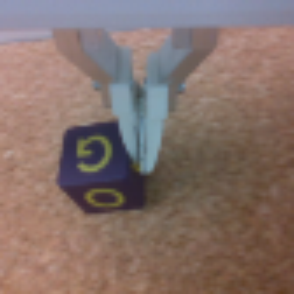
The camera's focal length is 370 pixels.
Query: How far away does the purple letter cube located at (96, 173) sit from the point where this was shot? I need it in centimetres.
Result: 23.8 centimeters
